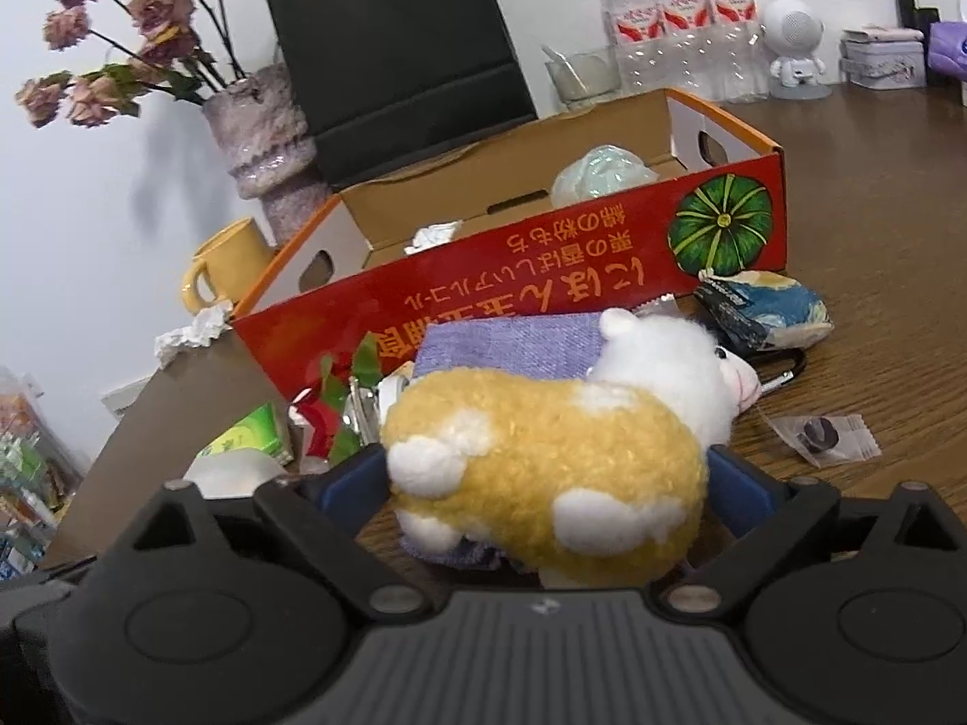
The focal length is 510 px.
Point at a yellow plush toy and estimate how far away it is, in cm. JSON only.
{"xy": [578, 476], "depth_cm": 11.3}
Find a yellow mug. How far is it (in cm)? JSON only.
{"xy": [237, 254], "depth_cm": 51.5}
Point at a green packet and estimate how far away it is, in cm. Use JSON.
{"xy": [259, 430], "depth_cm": 25.8}
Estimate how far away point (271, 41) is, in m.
0.549
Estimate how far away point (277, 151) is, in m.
0.535
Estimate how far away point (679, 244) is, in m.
0.254
